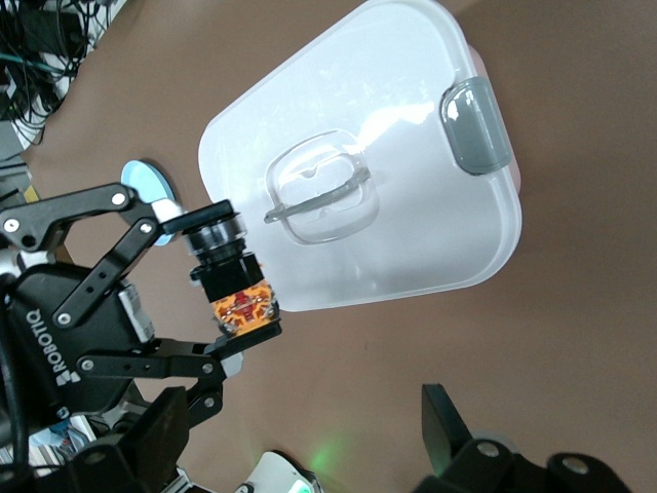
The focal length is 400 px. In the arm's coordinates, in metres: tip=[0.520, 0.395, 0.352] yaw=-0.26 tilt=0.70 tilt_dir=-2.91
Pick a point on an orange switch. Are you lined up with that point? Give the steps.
Orange switch: pixel (236, 286)
Going straight down, the gripper lands at: (467, 238)
Offset right in the image ≈ -0.073 m
Offset up in the image ≈ 0.013 m, ignoring height (the point only appears below the landing spot because of the viewpoint)
Image right, in the arm's axes = (cos(yaw), sin(yaw)) = (cos(-0.26), sin(-0.26)) = (0.966, -0.257)
Image up, in the arm's axes = (-sin(yaw), cos(yaw)) = (0.257, 0.966)
Move = offset right × image right + offset up × image up = -0.073 × (0.966, -0.257) + 0.013 × (0.257, 0.966) = (-0.067, 0.031) m
Target = tip + move = (0.520, 0.395) + (-0.067, 0.031) = (0.453, 0.426) m
Distance to move = √((-0.067)² + 0.031²) = 0.074 m
Lined up (within 0.02 m)? 0.074 ≥ 0.02, so no
